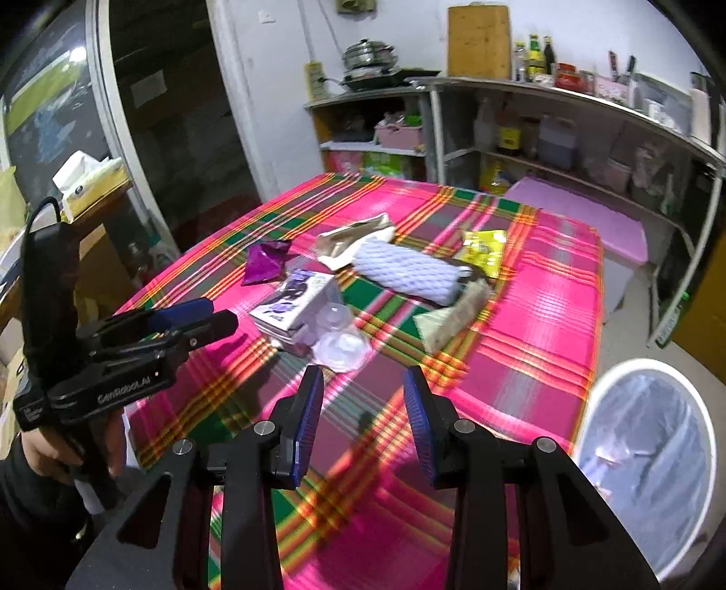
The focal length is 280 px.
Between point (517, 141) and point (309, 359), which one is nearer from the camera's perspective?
point (309, 359)

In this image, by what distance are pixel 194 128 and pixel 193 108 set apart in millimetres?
231

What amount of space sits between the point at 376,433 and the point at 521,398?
0.107 meters

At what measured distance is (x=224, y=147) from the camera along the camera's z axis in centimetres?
230.9

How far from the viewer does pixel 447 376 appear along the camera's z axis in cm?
19.7

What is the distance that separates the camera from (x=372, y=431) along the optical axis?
0.579ft

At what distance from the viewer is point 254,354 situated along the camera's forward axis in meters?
0.245

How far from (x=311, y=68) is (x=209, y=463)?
5.269 feet

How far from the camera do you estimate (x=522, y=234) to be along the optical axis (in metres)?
0.312

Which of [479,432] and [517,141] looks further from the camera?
[517,141]

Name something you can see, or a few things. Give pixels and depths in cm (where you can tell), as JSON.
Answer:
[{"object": "dark doorway", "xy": [173, 114], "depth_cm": 176.4}, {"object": "tan wrapper", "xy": [454, 318], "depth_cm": 21.1}, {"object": "pink lidded box", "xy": [605, 219]}, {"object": "white bin", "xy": [645, 459]}]

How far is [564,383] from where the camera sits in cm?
16.7

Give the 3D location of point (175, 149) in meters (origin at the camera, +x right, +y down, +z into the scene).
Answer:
(-1.831, -1.538, 1.982)

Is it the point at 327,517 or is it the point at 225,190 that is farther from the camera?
the point at 225,190

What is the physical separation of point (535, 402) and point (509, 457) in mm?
130

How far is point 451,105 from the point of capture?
2.799 feet

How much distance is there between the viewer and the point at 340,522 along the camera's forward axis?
0.433 feet

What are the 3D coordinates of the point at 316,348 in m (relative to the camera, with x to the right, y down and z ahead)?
(-0.038, 0.037, 0.233)
